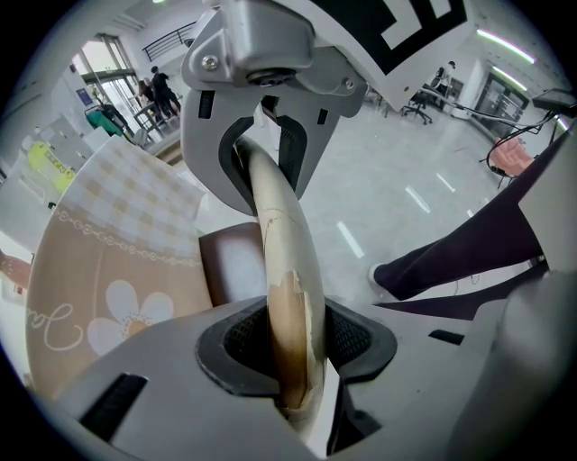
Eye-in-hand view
[request] how far apart the surface at x=277, y=134 and the surface at x=353, y=119
[reply] I'd say 1089 millimeters.
[request] What's the range from the camera to the surface at x=389, y=200?
[reply] About 847 millimeters from the camera.
[request] How much distance separates the camera from the surface at x=290, y=236?
[reply] About 88 millimeters from the camera.
